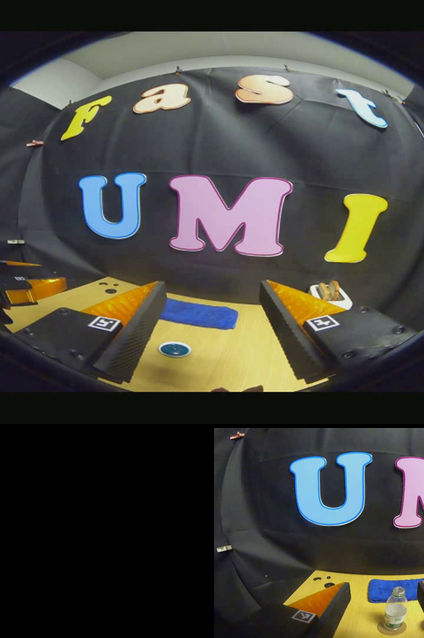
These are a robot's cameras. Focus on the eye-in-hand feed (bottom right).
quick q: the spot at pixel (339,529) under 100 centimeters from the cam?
yes
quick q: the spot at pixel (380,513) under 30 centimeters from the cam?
no
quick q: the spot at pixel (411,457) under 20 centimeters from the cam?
no
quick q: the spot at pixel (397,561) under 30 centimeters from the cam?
no
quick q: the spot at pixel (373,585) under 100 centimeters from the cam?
yes
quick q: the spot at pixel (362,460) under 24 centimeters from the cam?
no
